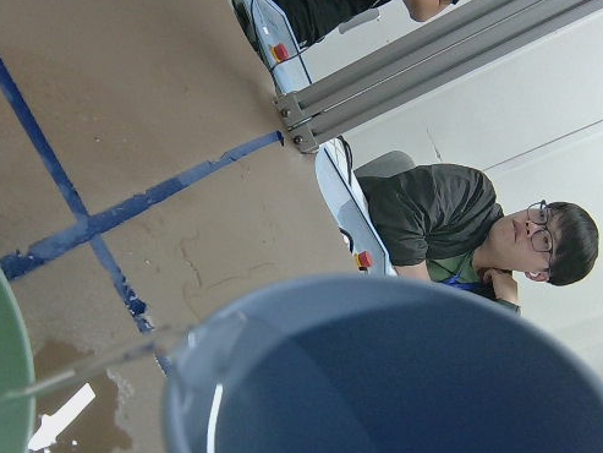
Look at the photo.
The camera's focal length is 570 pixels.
**How long would a straight line from the spot at <175, 42> to the spot at <141, 240> be in cm? Tell me briefly.**
approx 21.6 centimeters

**Distance of the spot at <71, 162> from the lens in cm? Tell me briefly.**
I'd say 28.4 centimeters.

**Estimate the distance from the camera to the spot at <225, 20>. Measure in cm. Tell me briefly.**
It's about 59.6 centimeters away.

**I want to know how far the spot at <175, 42> is from the camera. Measure in cm. Tell me briefly.**
The camera is 45.9 centimeters from the spot at <175, 42>.

**the depth at the spot at <417, 52> in cm? Tell me briefly.**
Roughly 56.8 centimeters from the viewpoint.

**What distance is the spot at <384, 176> from the camera at in cm? Tell me briefly.**
Maybe 146.1 centimeters.

